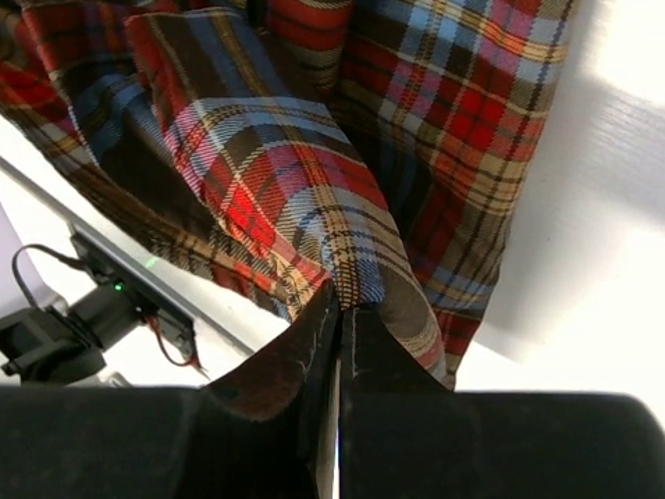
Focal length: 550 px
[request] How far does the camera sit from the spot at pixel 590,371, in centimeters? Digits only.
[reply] 25.4
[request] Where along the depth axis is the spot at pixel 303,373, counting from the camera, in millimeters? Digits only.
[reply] 85
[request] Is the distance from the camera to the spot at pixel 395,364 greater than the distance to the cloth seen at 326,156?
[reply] no
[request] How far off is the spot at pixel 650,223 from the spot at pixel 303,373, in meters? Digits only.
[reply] 0.161
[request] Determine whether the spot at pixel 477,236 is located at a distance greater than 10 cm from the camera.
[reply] yes
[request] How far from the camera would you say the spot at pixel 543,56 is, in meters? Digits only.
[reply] 0.162
